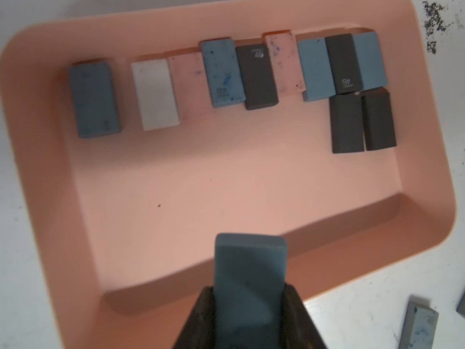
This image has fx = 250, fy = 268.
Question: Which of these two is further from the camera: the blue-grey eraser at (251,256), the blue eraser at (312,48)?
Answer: the blue eraser

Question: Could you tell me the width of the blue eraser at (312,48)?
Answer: 0.024 m

